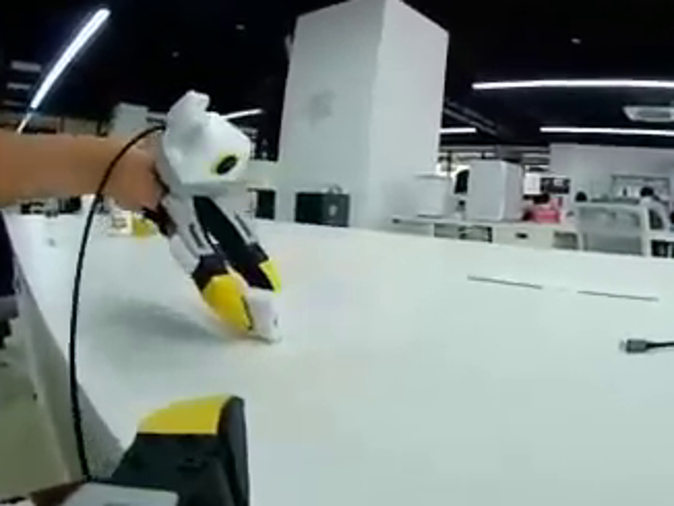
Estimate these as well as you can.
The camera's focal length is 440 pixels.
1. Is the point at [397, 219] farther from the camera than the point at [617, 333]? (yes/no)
Yes.
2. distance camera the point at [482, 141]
516 cm.
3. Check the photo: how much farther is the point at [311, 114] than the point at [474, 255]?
269 cm.
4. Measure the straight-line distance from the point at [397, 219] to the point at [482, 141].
255 cm.
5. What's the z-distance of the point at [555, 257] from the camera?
93 cm.
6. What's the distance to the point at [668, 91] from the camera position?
374 cm.
